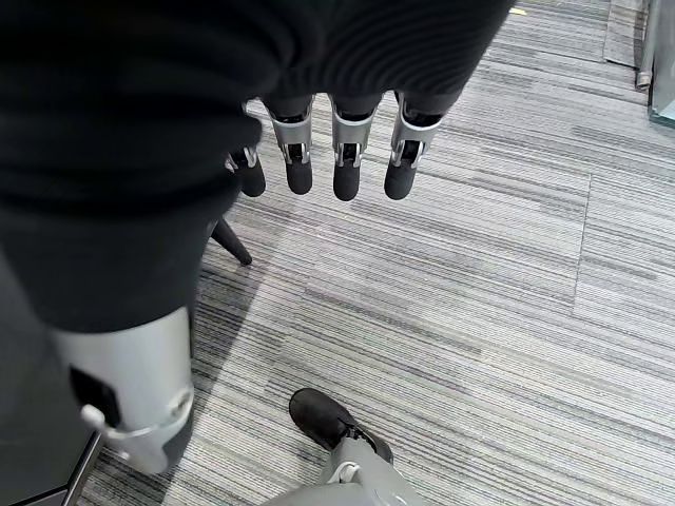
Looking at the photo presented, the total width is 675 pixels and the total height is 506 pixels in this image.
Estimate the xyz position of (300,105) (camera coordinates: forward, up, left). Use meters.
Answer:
(0.129, 0.063, 0.009)

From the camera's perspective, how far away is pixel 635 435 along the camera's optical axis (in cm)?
49.5

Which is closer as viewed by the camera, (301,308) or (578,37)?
(301,308)

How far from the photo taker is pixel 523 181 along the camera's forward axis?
0.654m

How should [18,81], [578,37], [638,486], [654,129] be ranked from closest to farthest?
[18,81] → [638,486] → [654,129] → [578,37]

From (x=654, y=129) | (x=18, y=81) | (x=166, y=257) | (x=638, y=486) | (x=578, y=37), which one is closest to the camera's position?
(x=18, y=81)

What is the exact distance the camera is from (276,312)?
0.613 m

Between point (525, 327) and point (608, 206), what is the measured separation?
292mm

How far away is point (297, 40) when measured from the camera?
0.063 meters

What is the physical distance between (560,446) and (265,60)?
648 mm

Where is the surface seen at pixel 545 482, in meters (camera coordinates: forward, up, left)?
(0.488, -0.312, -0.326)

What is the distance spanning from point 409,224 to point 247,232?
0.325 m

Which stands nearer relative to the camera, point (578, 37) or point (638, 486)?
point (638, 486)

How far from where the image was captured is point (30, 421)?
27.1cm

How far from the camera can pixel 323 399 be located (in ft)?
1.768

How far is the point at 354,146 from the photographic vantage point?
15.9 cm

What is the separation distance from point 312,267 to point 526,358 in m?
0.392

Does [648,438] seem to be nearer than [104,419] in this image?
No

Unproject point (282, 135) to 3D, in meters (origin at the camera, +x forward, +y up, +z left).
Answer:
(0.158, 0.064, 0.019)

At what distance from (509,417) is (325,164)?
57.1cm

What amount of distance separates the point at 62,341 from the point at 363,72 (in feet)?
0.268

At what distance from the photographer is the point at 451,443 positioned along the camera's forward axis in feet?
1.693

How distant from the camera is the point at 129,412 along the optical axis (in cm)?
7.2
